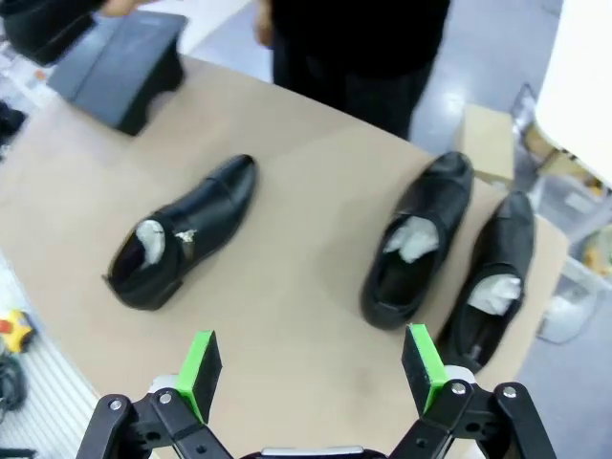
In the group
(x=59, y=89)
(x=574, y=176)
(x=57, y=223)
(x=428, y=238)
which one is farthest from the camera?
(x=574, y=176)

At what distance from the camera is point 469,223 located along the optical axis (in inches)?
17.75

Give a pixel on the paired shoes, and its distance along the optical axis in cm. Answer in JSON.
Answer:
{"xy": [422, 240], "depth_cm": 40.0}

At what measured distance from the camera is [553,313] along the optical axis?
118.5 cm

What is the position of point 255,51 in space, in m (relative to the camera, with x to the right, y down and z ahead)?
(-0.305, -1.138, 1.930)

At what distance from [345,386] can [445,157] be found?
339 millimetres

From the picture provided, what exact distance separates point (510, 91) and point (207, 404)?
77.26 inches

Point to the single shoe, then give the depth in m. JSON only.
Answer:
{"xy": [182, 234], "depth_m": 0.420}

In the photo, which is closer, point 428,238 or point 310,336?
point 428,238

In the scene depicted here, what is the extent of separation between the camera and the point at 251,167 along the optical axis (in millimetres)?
497

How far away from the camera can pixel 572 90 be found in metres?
0.504

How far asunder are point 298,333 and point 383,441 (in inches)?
7.06

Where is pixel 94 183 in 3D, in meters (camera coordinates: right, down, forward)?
(-0.406, -0.101, 0.581)

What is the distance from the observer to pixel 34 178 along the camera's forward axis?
62.7cm

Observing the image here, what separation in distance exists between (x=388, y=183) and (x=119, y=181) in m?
0.469

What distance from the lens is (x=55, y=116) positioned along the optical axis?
69.2cm

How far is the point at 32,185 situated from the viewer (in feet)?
2.035

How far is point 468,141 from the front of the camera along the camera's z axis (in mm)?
1228

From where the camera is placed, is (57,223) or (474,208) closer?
(474,208)
